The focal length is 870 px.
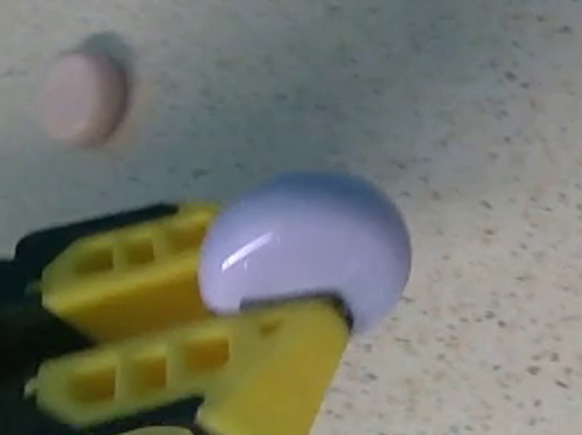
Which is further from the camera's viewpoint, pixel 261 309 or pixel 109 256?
pixel 109 256

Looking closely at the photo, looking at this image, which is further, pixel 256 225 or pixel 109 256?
pixel 109 256

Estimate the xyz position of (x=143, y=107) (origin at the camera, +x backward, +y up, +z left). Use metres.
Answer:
(-0.446, 0.055, 0.071)

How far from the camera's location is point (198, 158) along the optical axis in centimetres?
42.3

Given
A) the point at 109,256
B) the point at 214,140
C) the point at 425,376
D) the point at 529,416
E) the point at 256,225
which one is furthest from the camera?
the point at 214,140

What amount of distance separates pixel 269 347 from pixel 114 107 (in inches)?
10.93

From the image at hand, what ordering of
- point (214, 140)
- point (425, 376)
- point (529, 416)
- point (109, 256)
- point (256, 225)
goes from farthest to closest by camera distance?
1. point (214, 140)
2. point (425, 376)
3. point (529, 416)
4. point (109, 256)
5. point (256, 225)

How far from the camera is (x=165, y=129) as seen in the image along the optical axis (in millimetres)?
437

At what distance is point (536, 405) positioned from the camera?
31.8cm

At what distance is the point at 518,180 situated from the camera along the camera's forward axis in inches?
12.89

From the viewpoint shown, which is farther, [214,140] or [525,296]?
[214,140]

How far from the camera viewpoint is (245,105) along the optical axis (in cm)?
40.9

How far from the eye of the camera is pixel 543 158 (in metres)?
0.322

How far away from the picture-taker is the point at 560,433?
312 millimetres

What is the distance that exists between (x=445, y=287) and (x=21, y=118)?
270 mm

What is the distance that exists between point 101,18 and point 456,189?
0.741 ft

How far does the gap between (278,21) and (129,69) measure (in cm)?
9.2

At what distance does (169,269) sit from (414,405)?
16.4 centimetres

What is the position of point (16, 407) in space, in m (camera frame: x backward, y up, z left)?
(-0.202, -0.040, 0.057)

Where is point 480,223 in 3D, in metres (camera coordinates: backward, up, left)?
(-0.336, -0.002, -0.074)

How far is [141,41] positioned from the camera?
17.75 inches

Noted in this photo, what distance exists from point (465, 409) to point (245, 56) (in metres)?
0.189

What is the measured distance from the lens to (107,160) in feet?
1.502
